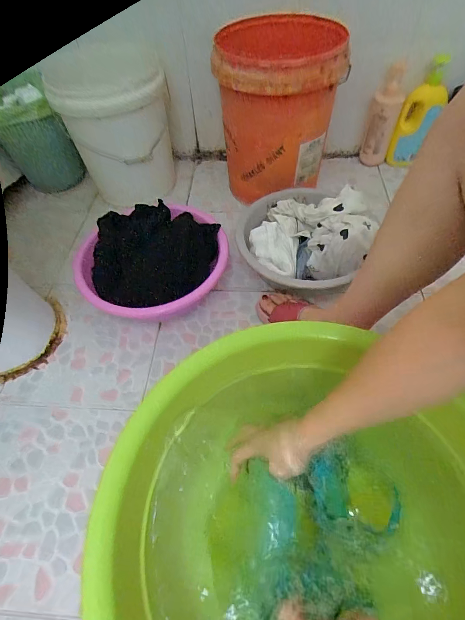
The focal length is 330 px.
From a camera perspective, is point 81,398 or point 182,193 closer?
point 81,398

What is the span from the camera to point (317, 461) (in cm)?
42.6

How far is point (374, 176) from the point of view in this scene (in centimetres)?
106.6

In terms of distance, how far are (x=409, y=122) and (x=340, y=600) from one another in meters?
1.128

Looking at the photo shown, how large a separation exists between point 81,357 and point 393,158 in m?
1.075

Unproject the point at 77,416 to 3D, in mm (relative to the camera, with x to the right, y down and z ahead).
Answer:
(-294, 202, 626)

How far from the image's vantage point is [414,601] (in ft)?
1.285

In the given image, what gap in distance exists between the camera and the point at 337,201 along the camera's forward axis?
0.718m

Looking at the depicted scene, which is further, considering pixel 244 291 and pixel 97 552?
pixel 244 291

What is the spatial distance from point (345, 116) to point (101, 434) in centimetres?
105.7

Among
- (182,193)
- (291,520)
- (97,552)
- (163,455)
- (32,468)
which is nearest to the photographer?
(97,552)

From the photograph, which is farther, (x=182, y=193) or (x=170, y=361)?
(x=182, y=193)

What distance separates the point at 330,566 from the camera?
373 millimetres

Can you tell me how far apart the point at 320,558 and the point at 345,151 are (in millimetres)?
1161

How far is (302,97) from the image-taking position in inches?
28.42

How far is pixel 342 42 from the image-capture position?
683 millimetres

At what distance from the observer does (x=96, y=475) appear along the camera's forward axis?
22.13 inches

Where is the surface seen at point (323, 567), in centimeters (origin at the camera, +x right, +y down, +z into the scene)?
(10.3, 29.0, 37.2)

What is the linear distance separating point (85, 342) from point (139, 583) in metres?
0.467

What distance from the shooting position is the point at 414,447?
44.1cm

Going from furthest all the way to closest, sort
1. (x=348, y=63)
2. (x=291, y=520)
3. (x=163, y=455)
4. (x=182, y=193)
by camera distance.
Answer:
(x=182, y=193), (x=348, y=63), (x=163, y=455), (x=291, y=520)

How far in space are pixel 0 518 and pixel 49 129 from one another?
32.37 inches

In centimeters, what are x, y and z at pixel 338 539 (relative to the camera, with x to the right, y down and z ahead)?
(12.5, 27.2, 39.0)
